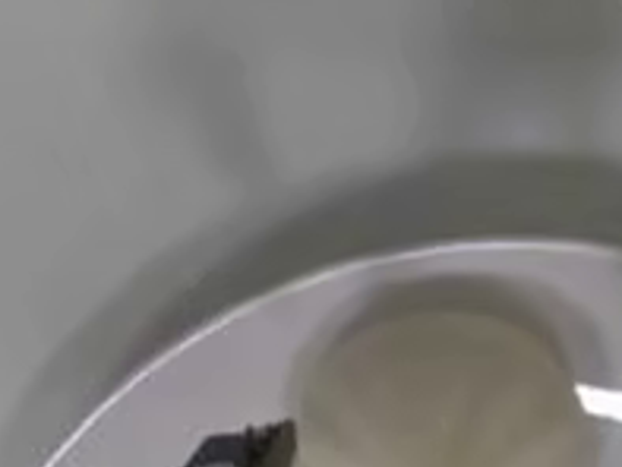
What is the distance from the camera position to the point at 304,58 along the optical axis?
0.296 metres

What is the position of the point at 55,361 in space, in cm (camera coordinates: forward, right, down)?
(30.1, -6.9, 3.5)

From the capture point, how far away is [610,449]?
283mm

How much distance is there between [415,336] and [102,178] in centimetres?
9.8

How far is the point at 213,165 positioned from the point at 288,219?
0.026 metres

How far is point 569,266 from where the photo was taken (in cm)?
27.0

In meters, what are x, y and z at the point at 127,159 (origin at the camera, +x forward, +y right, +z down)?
(0.300, -0.050, -0.021)

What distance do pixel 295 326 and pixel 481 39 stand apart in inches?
3.79

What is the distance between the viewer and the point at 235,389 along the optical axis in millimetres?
280

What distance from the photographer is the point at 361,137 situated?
0.295m

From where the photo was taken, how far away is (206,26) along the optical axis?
29.8 cm

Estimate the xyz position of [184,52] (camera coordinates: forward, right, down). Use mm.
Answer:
(299, -34, -51)

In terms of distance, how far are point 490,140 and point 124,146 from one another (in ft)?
0.336

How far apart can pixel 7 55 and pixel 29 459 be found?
11.2 cm

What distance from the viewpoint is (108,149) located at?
11.82 inches

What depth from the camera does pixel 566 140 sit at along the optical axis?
0.955ft

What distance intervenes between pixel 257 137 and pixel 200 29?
34 mm

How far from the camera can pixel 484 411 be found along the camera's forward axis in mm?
282
